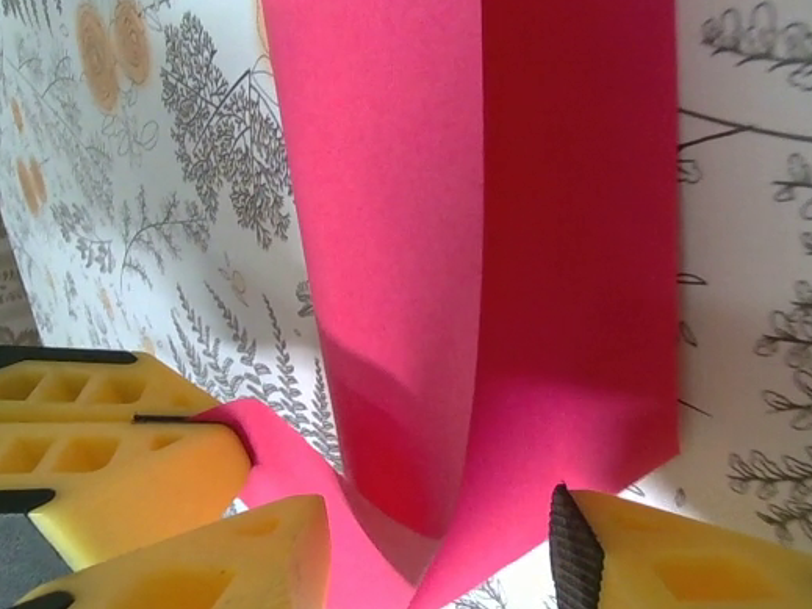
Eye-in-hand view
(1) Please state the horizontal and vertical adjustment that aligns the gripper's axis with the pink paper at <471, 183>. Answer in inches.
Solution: 0.1 in right, then 2.0 in up
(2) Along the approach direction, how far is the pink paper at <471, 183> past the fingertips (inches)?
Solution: 0.2 in
